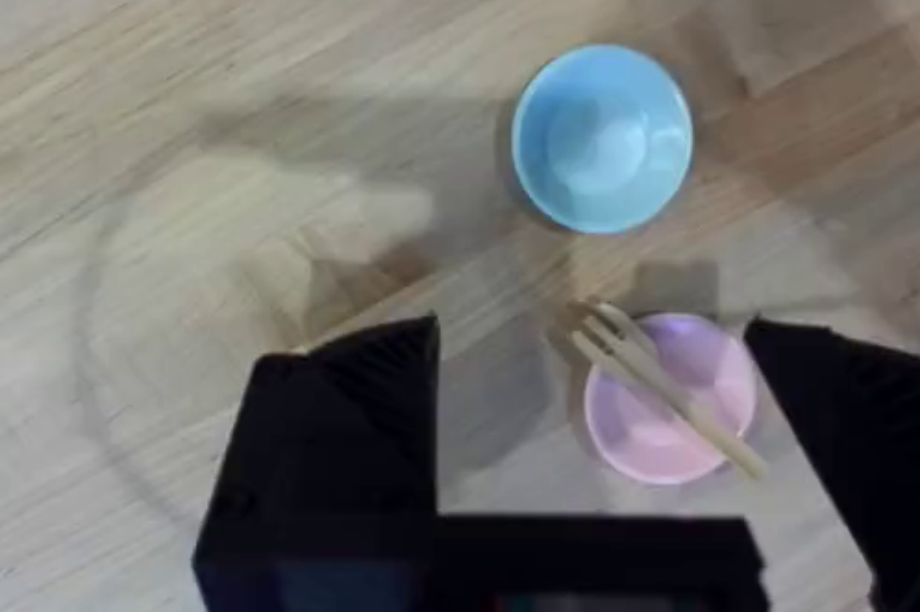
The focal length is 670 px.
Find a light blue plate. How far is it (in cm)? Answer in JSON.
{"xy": [600, 137], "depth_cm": 29.7}
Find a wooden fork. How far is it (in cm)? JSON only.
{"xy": [667, 391], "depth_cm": 30.3}
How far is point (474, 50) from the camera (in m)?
0.292
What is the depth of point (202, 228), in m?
0.291
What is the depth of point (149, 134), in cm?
28.5
